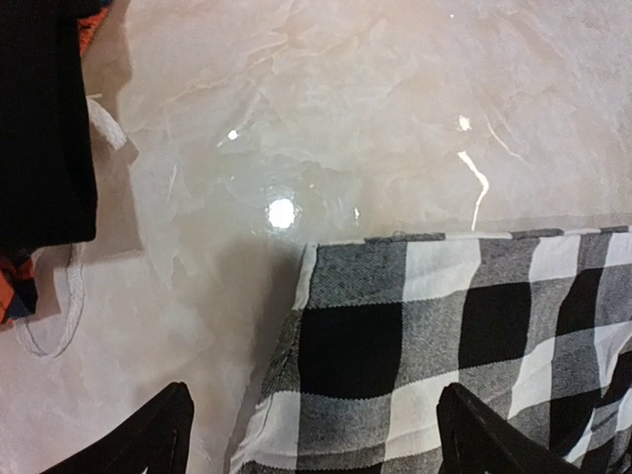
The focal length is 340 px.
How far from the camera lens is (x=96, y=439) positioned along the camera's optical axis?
125 mm

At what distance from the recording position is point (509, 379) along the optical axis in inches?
5.70

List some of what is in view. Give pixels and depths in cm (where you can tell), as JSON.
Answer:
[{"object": "thin white cord", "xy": [76, 288]}, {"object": "black garment", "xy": [39, 118], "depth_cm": 6.9}]

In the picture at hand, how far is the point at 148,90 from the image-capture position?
13.9cm

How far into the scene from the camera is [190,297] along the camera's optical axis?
0.137 meters

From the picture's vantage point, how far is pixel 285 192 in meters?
0.144

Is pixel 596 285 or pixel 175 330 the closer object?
pixel 175 330

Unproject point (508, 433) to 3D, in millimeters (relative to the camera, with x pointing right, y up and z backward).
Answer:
(46, -47, -60)

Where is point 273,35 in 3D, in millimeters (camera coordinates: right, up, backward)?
(-20, 98, -148)

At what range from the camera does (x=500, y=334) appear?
14.3cm

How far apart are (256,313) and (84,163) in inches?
3.57

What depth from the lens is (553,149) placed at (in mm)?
166

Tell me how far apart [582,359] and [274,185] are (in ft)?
0.692

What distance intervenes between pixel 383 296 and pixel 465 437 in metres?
0.069

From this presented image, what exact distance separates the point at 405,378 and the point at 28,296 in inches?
6.51

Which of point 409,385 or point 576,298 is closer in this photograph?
point 409,385

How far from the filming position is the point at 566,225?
164mm
